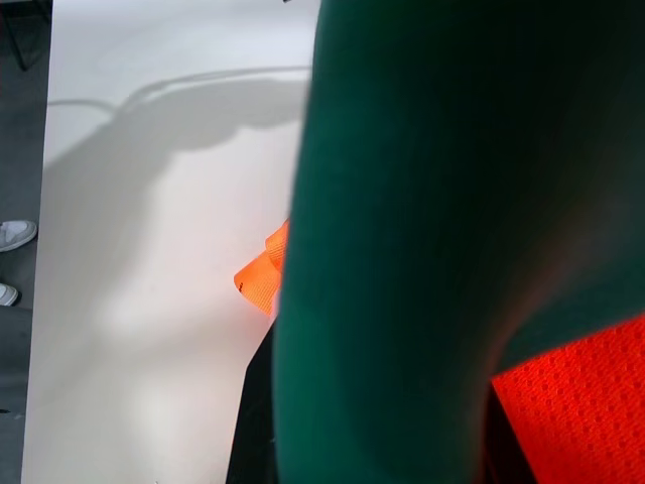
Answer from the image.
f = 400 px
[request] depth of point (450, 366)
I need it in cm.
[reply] 6.4
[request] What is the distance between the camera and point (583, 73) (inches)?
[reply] 3.0
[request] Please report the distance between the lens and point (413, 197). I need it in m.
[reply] 0.071
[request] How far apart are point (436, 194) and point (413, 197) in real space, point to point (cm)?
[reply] 0.4
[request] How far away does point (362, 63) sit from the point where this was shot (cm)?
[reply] 7.7
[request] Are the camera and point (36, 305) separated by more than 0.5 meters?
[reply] No.
